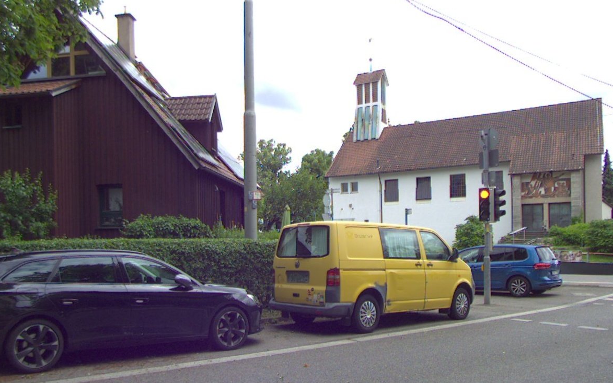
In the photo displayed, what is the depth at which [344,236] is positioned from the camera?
9.12 m

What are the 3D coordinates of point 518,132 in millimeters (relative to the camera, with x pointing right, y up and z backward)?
(19698, 5126, -51046)

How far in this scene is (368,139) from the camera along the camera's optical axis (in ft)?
195

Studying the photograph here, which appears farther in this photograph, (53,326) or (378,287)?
(378,287)

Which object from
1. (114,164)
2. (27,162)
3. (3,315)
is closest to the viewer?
(3,315)

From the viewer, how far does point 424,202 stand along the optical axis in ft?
172

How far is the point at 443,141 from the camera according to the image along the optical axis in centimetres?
5414

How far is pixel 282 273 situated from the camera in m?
9.52

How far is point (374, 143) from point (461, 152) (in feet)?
33.7

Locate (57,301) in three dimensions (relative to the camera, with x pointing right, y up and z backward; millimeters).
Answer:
(-3035, -1279, -5951)

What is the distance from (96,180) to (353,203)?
41437 millimetres

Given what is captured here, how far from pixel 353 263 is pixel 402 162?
149 feet

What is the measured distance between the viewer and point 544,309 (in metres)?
12.2

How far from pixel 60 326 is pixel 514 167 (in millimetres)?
46109

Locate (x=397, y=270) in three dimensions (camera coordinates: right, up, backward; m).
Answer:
(1.71, -1.44, -9.83)

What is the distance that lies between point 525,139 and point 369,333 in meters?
45.7

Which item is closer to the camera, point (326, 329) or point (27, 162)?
point (326, 329)

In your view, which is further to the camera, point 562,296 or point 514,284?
point 514,284

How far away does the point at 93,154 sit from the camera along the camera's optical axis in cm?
1620

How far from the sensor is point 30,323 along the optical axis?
5.81m

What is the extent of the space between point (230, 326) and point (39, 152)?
10.7m

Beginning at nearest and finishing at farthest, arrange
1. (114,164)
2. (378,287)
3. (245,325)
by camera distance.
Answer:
(245,325)
(378,287)
(114,164)

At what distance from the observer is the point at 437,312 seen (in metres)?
11.6
